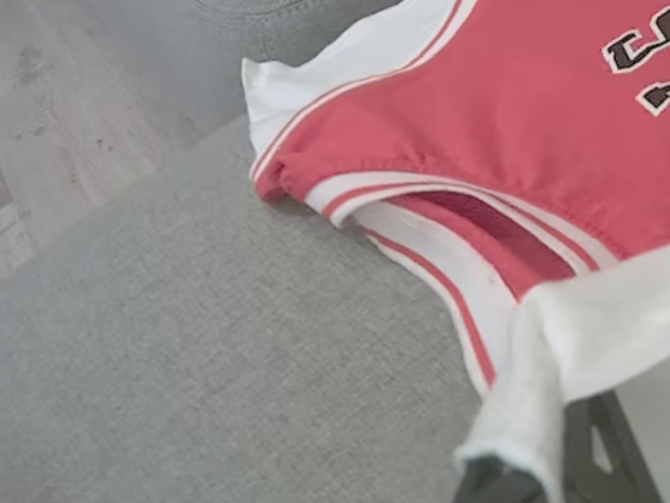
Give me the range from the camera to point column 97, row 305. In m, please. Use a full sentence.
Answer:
From where the picture was taken, point column 97, row 305 is about 0.306 m away.
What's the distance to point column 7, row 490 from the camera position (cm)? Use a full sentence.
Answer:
In camera coordinates, point column 7, row 490 has a depth of 25.7 cm.
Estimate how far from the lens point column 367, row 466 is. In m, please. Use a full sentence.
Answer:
Along the camera's viewing axis, point column 367, row 466 is 0.200 m out.
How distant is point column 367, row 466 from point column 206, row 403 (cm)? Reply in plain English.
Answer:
Straight-line distance, point column 206, row 403 to point column 367, row 466: 6.5 cm.
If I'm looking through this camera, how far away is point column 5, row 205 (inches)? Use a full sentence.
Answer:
Point column 5, row 205 sits 46.1 in from the camera.
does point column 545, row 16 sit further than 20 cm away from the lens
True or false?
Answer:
True.
